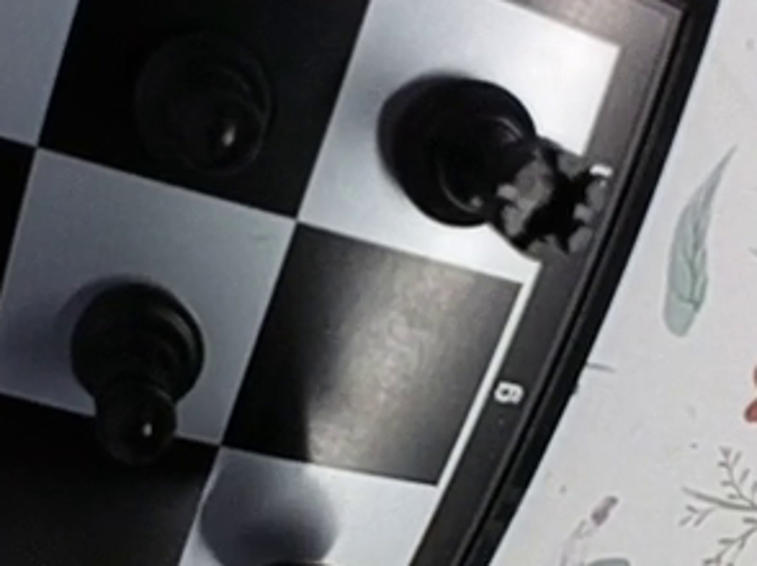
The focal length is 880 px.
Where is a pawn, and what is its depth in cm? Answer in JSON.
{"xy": [135, 343], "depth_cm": 9.6}
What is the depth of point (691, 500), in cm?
14.8
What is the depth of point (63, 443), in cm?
10.6
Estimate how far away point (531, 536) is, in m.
0.14
